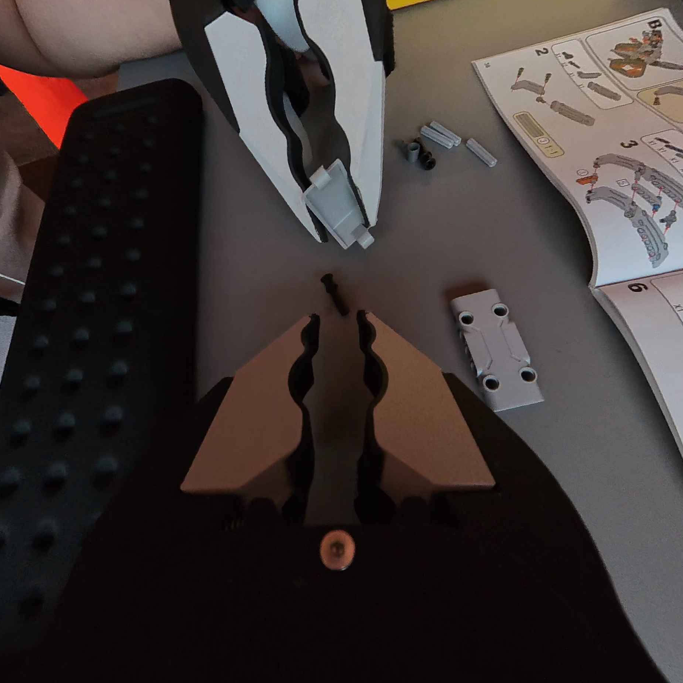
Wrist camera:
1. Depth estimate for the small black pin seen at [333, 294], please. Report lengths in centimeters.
16.0
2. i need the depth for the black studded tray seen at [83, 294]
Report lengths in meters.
0.161
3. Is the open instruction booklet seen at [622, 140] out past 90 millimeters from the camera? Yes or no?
Yes
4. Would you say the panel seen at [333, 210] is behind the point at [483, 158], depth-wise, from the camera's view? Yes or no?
No
